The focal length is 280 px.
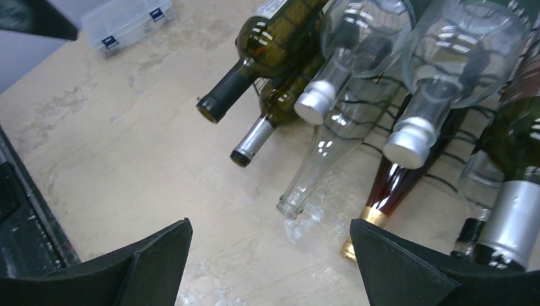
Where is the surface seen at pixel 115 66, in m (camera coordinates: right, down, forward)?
(-0.354, -0.199, 0.609)

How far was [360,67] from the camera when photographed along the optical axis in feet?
0.914

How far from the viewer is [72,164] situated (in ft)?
1.674

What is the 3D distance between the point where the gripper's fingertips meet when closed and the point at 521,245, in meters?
0.167

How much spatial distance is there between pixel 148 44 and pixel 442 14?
1.929ft

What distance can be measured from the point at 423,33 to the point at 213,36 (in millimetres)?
449

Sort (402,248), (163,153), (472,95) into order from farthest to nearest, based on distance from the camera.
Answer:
(163,153) → (472,95) → (402,248)

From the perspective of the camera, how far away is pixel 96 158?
0.502 m

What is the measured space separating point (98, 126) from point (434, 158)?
0.579 metres

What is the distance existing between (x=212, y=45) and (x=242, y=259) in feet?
1.406

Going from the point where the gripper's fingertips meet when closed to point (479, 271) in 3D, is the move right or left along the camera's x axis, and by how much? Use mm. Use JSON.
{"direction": "right", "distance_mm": 53}

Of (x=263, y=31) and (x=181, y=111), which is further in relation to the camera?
(x=181, y=111)

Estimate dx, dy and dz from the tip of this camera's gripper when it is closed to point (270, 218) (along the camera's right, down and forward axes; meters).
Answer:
(-0.003, 0.050, 0.239)

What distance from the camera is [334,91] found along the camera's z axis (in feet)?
0.859

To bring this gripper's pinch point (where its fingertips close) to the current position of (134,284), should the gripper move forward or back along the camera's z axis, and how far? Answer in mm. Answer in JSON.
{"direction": "back", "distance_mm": 61}

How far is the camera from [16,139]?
0.574 m

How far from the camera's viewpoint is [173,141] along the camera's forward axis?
482 millimetres

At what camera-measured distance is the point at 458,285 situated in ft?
0.202

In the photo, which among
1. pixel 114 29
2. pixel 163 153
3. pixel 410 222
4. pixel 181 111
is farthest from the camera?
pixel 114 29

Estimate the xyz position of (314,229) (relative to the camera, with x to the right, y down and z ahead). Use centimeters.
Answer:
(5.2, 9.6, 36.6)

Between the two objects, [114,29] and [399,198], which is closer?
[399,198]

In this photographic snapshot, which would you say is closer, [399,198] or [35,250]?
[399,198]

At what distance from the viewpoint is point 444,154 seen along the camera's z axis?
365mm

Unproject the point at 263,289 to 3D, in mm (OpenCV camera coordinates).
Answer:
(-14, 168, 347)

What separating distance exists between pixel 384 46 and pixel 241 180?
26.3cm

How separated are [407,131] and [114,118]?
0.531 metres

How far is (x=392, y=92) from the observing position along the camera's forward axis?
1.176 ft
